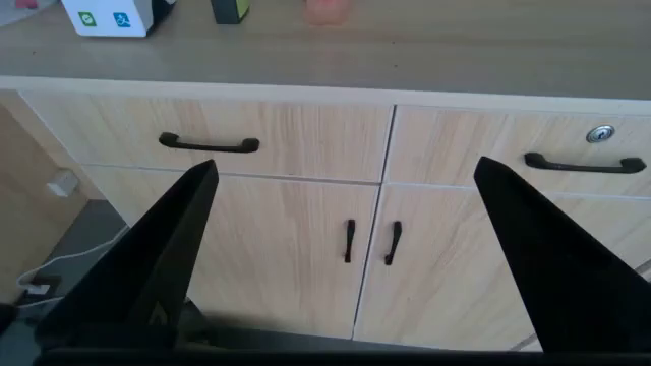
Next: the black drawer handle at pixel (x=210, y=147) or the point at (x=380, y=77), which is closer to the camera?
The point at (x=380, y=77).

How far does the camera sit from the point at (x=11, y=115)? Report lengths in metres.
About 1.073 m.

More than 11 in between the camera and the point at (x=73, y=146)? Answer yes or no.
Yes.

